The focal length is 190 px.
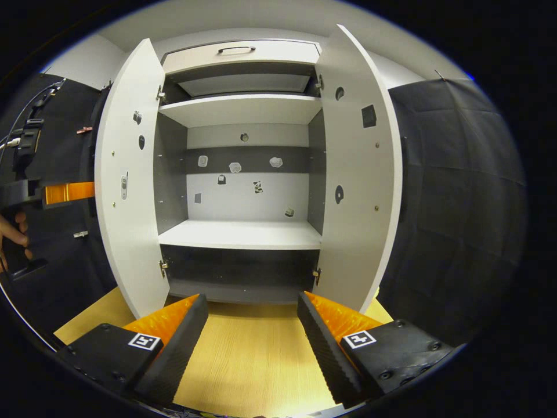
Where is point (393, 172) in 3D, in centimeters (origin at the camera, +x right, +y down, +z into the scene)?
(14.5, -5.1, 19.7)

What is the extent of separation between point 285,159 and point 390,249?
0.574 metres

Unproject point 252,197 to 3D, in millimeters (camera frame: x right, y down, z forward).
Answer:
(-100, -53, 720)

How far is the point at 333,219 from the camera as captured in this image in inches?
15.95

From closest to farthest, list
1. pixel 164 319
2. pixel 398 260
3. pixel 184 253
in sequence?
pixel 164 319 → pixel 184 253 → pixel 398 260

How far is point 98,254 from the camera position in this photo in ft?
1.922

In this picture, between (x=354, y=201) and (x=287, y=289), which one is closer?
(x=354, y=201)

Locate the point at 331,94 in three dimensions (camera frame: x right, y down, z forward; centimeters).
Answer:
(13.5, -29.8, 34.5)

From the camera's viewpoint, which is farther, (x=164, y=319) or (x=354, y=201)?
(x=354, y=201)

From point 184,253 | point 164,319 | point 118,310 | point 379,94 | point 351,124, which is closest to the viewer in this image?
point 164,319

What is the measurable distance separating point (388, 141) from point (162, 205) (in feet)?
1.931

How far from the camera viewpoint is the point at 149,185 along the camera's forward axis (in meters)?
0.397

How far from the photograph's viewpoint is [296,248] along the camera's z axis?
47.1 cm

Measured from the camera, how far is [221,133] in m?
0.651

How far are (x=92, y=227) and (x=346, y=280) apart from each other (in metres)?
1.068

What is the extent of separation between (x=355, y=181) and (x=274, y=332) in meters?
0.541

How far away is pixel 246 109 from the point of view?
1.623 ft

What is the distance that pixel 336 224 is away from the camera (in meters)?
0.386

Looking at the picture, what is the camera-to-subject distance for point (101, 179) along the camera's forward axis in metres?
0.207

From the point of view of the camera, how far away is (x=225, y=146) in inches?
26.19

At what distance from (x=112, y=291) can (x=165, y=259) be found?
365 millimetres

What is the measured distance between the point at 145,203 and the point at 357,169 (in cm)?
47.9

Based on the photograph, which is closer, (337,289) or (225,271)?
(337,289)
